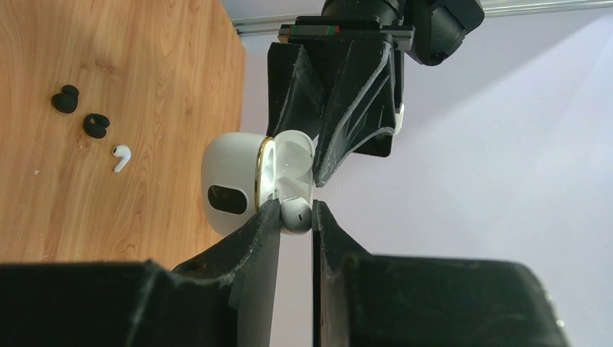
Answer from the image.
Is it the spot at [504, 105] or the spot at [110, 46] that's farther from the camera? The spot at [504, 105] is farther.
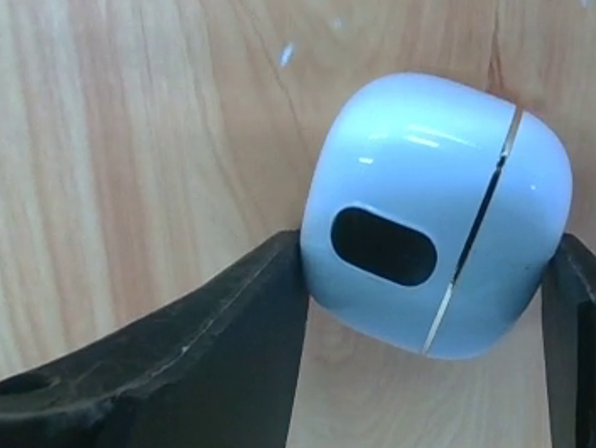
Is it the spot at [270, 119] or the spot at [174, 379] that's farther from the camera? The spot at [270, 119] is farther.
